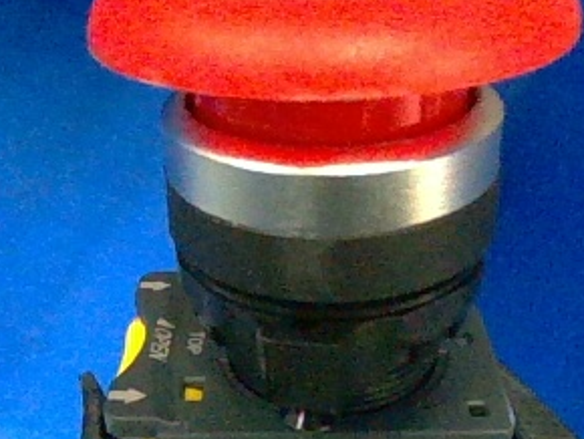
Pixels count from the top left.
which farther the spot at x=21, y=95 or the spot at x=331, y=150	spot at x=21, y=95
Euclidean the spot at x=433, y=174–the spot at x=319, y=437 (centimetres)	2.7
the spot at x=319, y=437 depth (centimetres)	7.5
sensor-to-spot at x=254, y=61 distance (centimetres)	6.1
